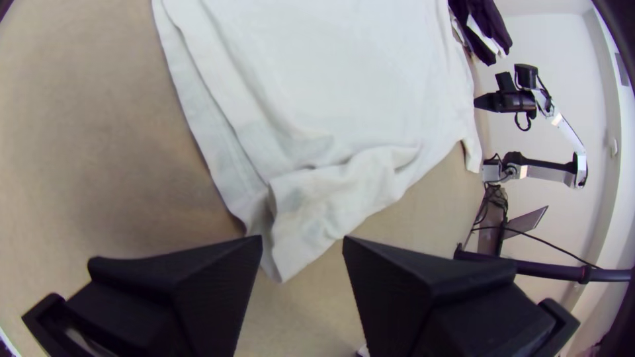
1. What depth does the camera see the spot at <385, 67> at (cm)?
It's about 20.9 centimeters away.
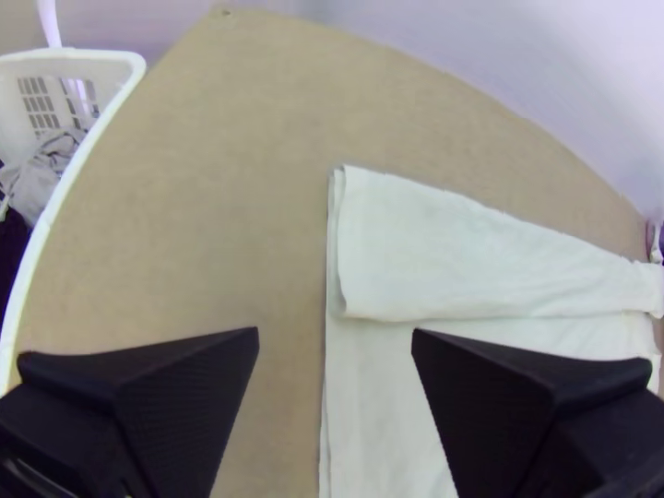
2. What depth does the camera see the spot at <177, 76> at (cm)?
It's about 26.3 centimeters away.
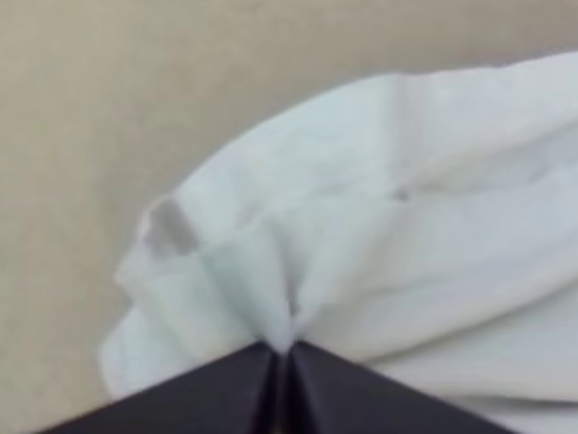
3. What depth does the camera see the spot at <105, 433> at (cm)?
It's about 6.3 centimeters away.
